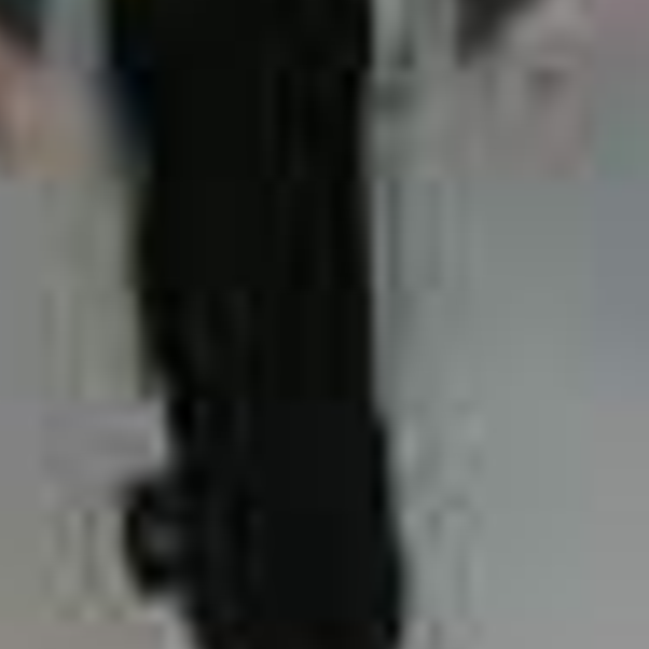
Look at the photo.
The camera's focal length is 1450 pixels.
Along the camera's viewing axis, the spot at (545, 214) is 35.7 cm out.
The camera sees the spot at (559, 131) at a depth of 35.1 cm.
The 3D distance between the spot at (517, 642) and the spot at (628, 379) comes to 7.9 cm.
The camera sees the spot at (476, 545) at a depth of 38.2 cm.
